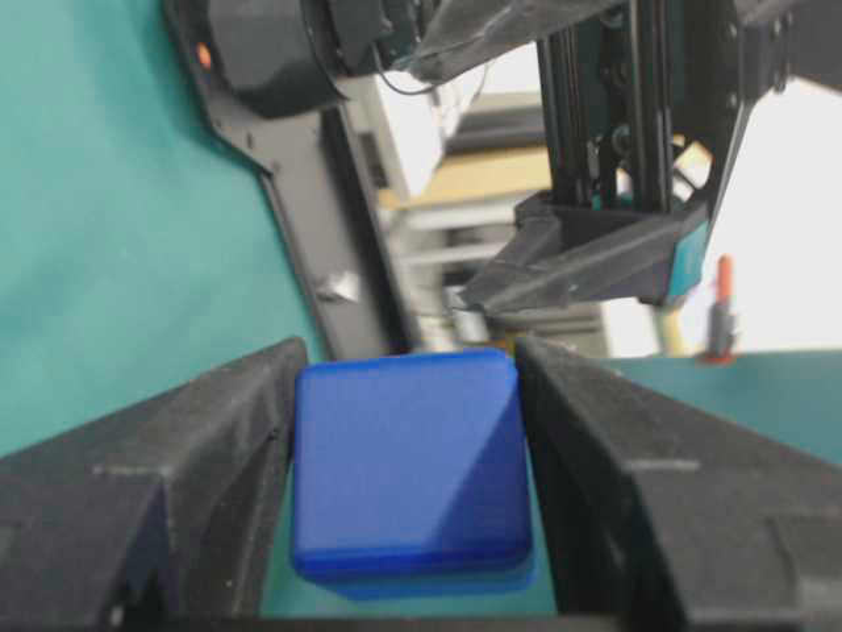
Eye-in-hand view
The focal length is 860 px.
- For the blue block at pixel [411, 493], is its width over 0.6 inches?
- Yes.
- Can you tell how far the blue block at pixel [411, 493] is from the camera? Roughly is fine.
- About 5 inches from the camera.
